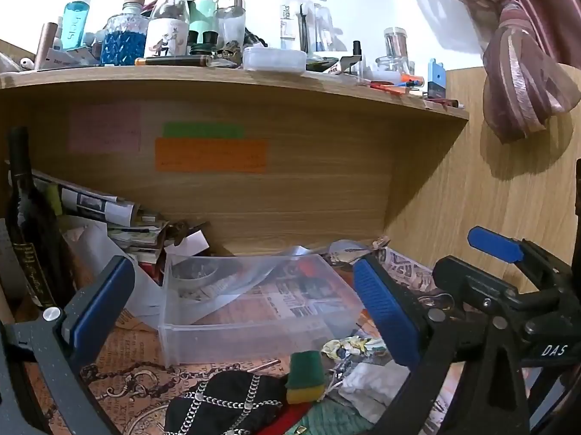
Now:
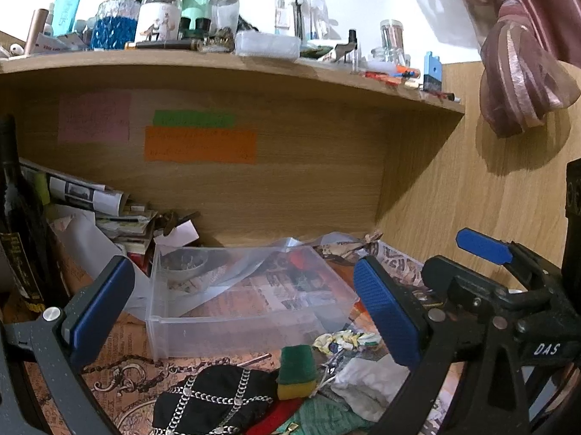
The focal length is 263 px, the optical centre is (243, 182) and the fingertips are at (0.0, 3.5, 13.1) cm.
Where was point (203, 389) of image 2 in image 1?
[214, 393]
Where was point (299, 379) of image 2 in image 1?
[308, 384]
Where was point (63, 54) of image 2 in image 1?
[74, 69]
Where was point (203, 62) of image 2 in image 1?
[212, 77]
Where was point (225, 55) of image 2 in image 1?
[233, 69]
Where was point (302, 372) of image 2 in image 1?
[311, 377]
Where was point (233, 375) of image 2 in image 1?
[243, 380]
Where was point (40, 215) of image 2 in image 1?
[52, 224]
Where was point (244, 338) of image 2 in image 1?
[254, 345]
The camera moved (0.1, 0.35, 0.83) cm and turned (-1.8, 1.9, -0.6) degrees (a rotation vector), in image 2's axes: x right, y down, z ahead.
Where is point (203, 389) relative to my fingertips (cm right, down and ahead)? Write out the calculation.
Same point in image 1: (214, 393)
Lens distortion: too large to triangulate
Depth by eye ≈ 18.3 cm
Right of the camera ≈ -3.7 cm
Down from the camera ≈ 18.8 cm
Offset = (right, down, depth) - fingertips = (-3.7, 18.8, 18.3) - (0.0, 3.5, 13.1) = (-3.7, 15.3, 5.2) cm
Would closing now pinch that exact spot? no
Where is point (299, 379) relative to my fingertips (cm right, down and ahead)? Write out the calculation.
Same point in image 1: (308, 384)
Lens distortion: too large to triangulate
Depth by eye ≈ 18.6 cm
Right of the camera ≈ 5.1 cm
Down from the camera ≈ 17.9 cm
Offset = (right, down, depth) - fingertips = (5.1, 17.9, 18.6) - (0.0, 3.5, 13.1) = (5.1, 14.4, 5.5) cm
Would closing now pinch that exact spot? no
